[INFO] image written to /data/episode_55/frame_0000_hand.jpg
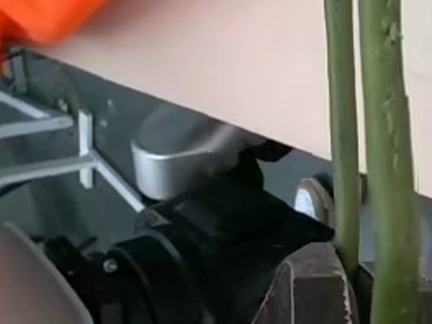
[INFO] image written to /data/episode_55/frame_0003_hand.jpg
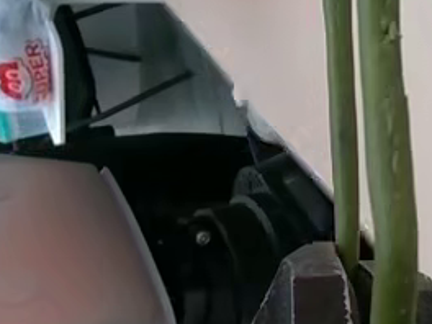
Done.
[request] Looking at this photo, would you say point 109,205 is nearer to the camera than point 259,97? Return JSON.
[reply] {"result": false}
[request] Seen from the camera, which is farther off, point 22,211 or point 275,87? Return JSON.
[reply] {"result": "point 22,211"}
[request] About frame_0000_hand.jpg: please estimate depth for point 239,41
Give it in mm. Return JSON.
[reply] {"result_mm": 203}
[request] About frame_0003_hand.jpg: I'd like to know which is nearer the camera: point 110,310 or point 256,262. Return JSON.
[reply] {"result": "point 110,310"}
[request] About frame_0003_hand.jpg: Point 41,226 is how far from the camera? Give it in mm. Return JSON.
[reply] {"result_mm": 321}
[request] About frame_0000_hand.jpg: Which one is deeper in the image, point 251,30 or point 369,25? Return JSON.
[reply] {"result": "point 251,30"}
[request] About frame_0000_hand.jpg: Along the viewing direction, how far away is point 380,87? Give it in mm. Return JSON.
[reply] {"result_mm": 61}
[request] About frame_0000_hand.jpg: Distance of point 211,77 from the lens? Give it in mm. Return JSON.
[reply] {"result_mm": 220}
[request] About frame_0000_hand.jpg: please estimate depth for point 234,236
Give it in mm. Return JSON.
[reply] {"result_mm": 392}
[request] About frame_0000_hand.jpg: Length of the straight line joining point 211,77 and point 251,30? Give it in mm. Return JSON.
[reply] {"result_mm": 28}
